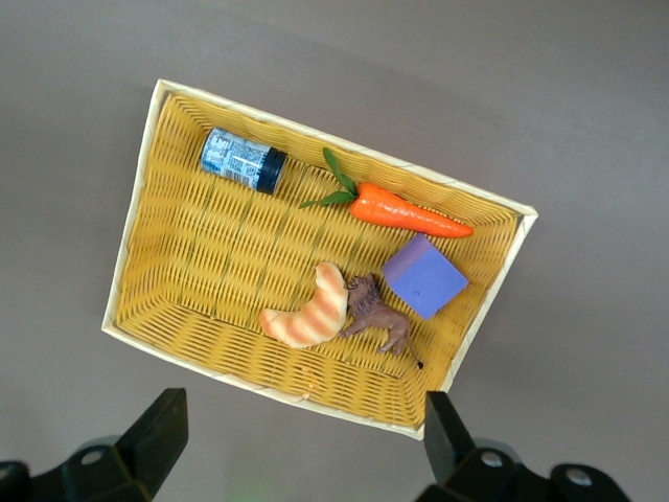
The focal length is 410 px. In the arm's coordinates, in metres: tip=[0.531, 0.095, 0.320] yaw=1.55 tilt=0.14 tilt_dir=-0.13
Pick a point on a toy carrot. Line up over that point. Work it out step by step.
Toy carrot: pixel (377, 206)
Going straight down, the gripper lands at: (329, 235)
Gap right in the image: about 0.053 m
Gap up in the image: about 0.038 m
Image right, in the arm's axes = (cos(yaw), sin(yaw)) = (cos(1.55), sin(1.55)) = (0.021, 1.000)
Image up, in the arm's axes = (-sin(yaw), cos(yaw)) = (-1.000, 0.021)
Move = gap right * image right + gap up * image up = 0.053 * (0.021, 1.000) + 0.038 * (-1.000, 0.021) = (-0.037, 0.054) m
Target = tip + move = (0.531, 0.095) + (-0.037, 0.054) = (0.494, 0.149) m
Length of the move = sqrt((-0.037)^2 + 0.054^2) = 0.065 m
Lined up before the move (within 0.02 m)? 0.065 >= 0.02, so no
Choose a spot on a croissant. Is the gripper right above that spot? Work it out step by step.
Croissant: pixel (317, 323)
Going straight down, the gripper lands at: (329, 235)
Gap right in the image: about -0.014 m
Gap up in the image: about -0.095 m
Image right, in the arm's axes = (cos(yaw), sin(yaw)) = (cos(1.55), sin(1.55)) = (0.021, 1.000)
Image up, in the arm's axes = (-sin(yaw), cos(yaw)) = (-1.000, 0.021)
Move = gap right * image right + gap up * image up = -0.014 * (0.021, 1.000) + (-0.095) * (-1.000, 0.021) = (0.095, -0.016) m
Target = tip + move = (0.531, 0.095) + (0.095, -0.016) = (0.626, 0.079) m
Length of the move = sqrt(0.095^2 + (-0.016)^2) = 0.096 m
Lined up (within 0.02 m)? 0.096 >= 0.02, so no
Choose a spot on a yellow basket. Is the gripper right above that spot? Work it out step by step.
Yellow basket: pixel (214, 251)
Going straight down, the gripper lands at: (329, 235)
Gap right in the image: about -0.135 m
Gap up in the image: about -0.018 m
Image right, in the arm's axes = (cos(yaw), sin(yaw)) = (cos(1.55), sin(1.55)) = (0.021, 1.000)
Image up, in the arm's axes = (-sin(yaw), cos(yaw)) = (-1.000, 0.021)
Move = gap right * image right + gap up * image up = -0.135 * (0.021, 1.000) + (-0.018) * (-1.000, 0.021) = (0.015, -0.135) m
Target = tip + move = (0.531, 0.095) + (0.015, -0.135) = (0.546, -0.040) m
Length of the move = sqrt(0.015^2 + (-0.135)^2) = 0.136 m
Lined up (within 0.02 m)? 0.136 >= 0.02, so no
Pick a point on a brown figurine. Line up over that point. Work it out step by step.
Brown figurine: pixel (368, 309)
Going straight down, the gripper lands at: (329, 235)
Gap right in the image: about 0.045 m
Gap up in the image: about -0.081 m
Image right, in the arm's axes = (cos(yaw), sin(yaw)) = (cos(1.55), sin(1.55)) = (0.021, 1.000)
Image up, in the arm's axes = (-sin(yaw), cos(yaw)) = (-1.000, 0.021)
Move = gap right * image right + gap up * image up = 0.045 * (0.021, 1.000) + (-0.081) * (-1.000, 0.021) = (0.082, 0.043) m
Target = tip + move = (0.531, 0.095) + (0.082, 0.043) = (0.613, 0.138) m
Length of the move = sqrt(0.082^2 + 0.043^2) = 0.093 m
Lined up before the move (within 0.02 m)? 0.093 >= 0.02, so no
